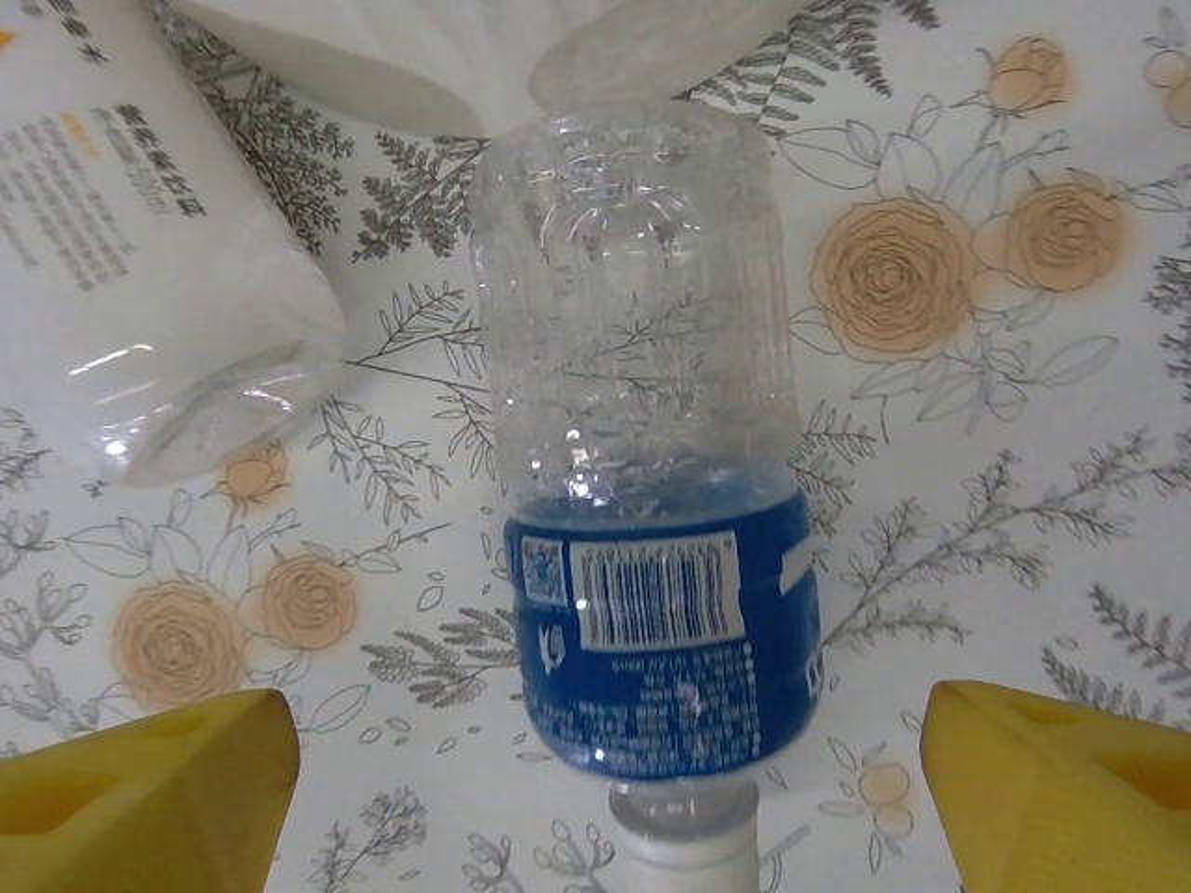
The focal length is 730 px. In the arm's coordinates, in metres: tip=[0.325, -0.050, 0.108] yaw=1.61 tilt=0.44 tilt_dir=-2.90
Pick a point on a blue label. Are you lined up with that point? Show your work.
Blue label: at (652, 540)
Spot straight below the gripper: (624, 650)
Error right in the picture ≈ 0.005 m
Error up in the picture ≈ 0.019 m
Picture right, in the arm's axes = (cos(yaw), sin(yaw)) = (cos(1.61), sin(1.61)) = (-0.039, 0.999)
Picture up, in the arm's axes = (-sin(yaw), cos(yaw)) = (-0.999, -0.039)
Move = error right · picture right + error up · picture up = 0.005 · (-0.039, 0.999) + 0.019 · (-0.999, -0.039) = (-0.019, 0.004) m
New position = tip + move = (0.325, -0.050) + (-0.019, 0.004) = (0.306, -0.046) m
Distance to move = √((-0.019)² + 0.004²) = 0.019 m
Lined up (within 0.02 m)? 0.019 < 0.02, so yes
